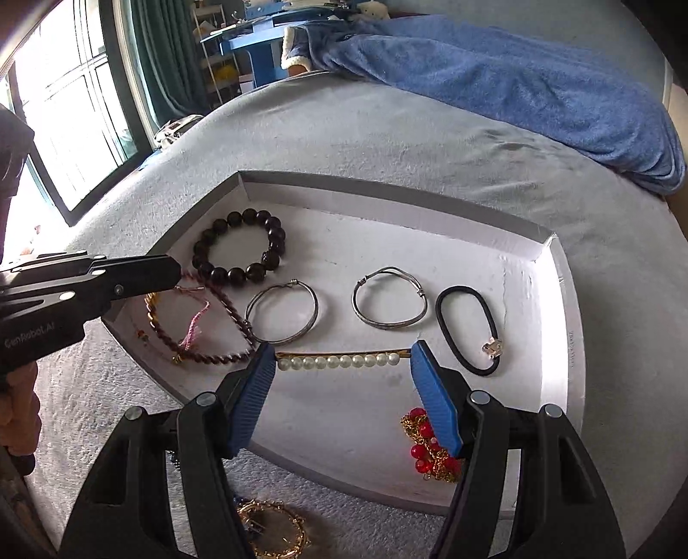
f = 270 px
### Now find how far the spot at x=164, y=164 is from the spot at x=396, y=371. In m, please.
~0.459 meters

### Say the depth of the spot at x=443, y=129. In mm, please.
Estimated at 367 millimeters.

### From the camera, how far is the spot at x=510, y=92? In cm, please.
It's about 45.2 centimeters away.

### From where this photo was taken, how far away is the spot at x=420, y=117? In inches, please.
About 16.1 inches.

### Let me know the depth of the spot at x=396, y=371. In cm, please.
The spot at x=396, y=371 sits about 13.8 centimeters away.

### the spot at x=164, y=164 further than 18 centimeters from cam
yes

